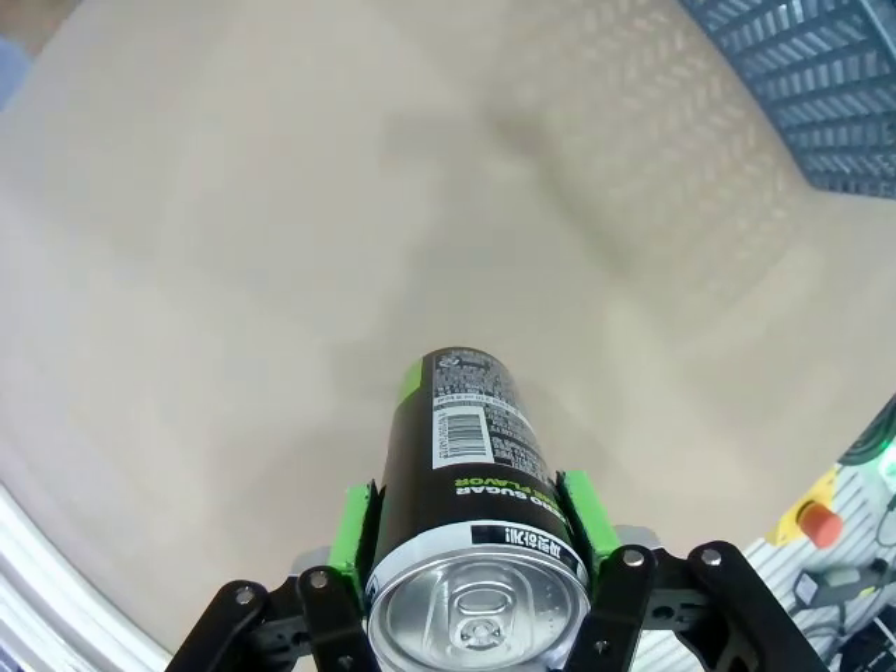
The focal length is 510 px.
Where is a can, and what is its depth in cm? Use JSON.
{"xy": [478, 584], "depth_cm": 10.0}
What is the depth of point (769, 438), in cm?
28.9
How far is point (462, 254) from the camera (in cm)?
25.7
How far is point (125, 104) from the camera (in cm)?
22.9
